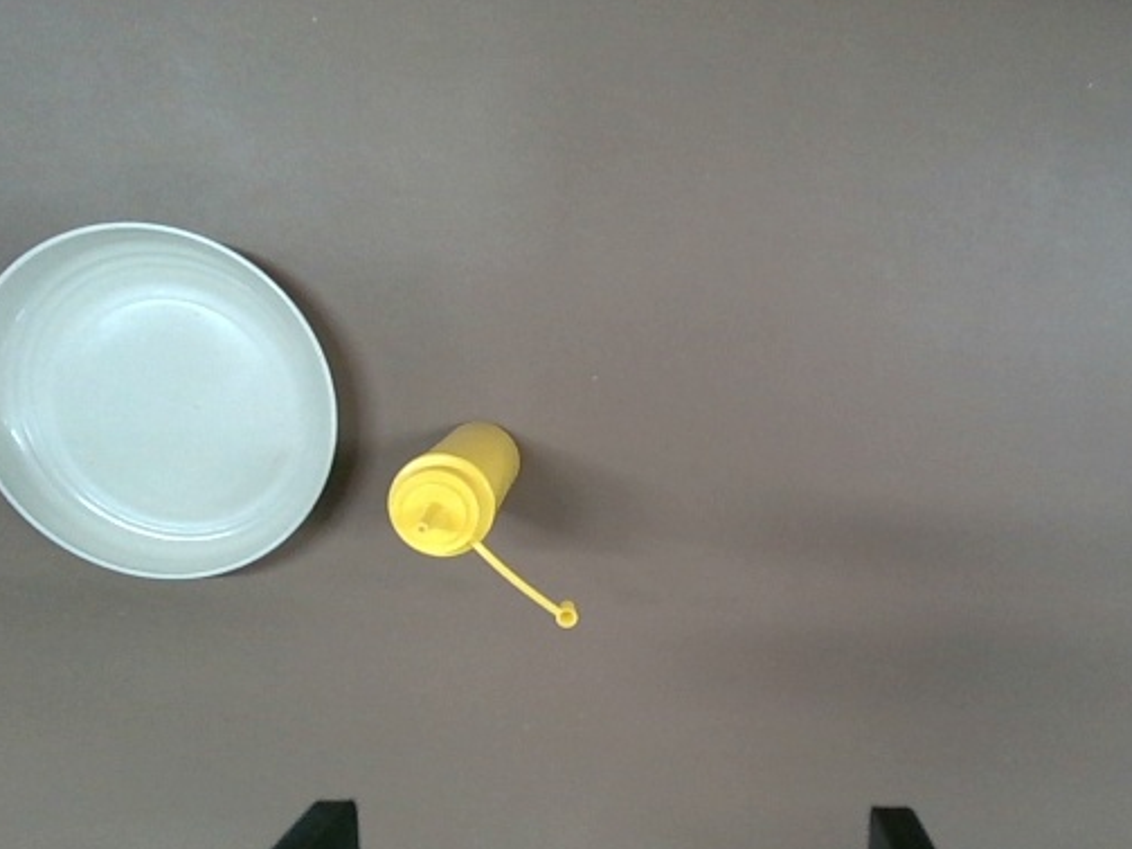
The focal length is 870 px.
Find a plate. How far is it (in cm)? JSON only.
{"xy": [149, 404], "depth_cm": 49.8}
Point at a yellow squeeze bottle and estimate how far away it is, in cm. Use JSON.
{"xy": [444, 498], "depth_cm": 38.1}
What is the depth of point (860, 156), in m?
0.51
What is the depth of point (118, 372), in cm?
49.2
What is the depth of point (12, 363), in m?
0.48
